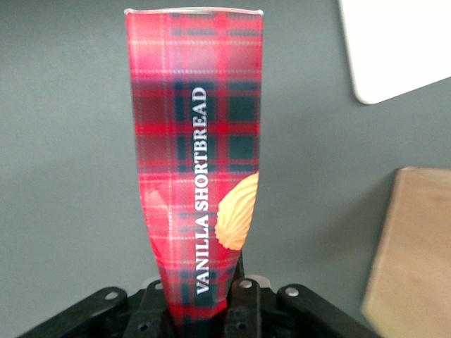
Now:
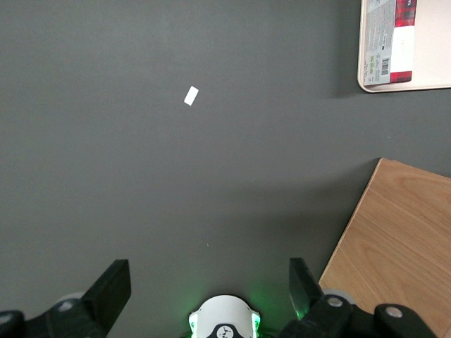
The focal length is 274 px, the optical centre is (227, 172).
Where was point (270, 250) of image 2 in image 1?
hidden
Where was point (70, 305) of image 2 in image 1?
on the gripper
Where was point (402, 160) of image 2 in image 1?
[421, 164]
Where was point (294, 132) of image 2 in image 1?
[297, 172]
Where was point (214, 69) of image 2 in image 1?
hidden
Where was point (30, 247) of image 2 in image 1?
out of view
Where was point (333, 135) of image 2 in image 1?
[341, 161]
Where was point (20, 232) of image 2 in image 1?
out of view
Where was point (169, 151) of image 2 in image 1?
hidden
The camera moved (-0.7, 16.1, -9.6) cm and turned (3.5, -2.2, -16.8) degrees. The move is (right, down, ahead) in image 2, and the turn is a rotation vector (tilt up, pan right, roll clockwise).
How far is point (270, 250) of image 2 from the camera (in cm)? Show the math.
Match in image 1: hidden, so can't triangulate
Depth by eye ≈ 68.5 cm
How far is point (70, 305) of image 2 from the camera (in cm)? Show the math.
Match in image 1: it moves with the camera, so can't triangulate
Depth by eye ≈ 10.4 cm
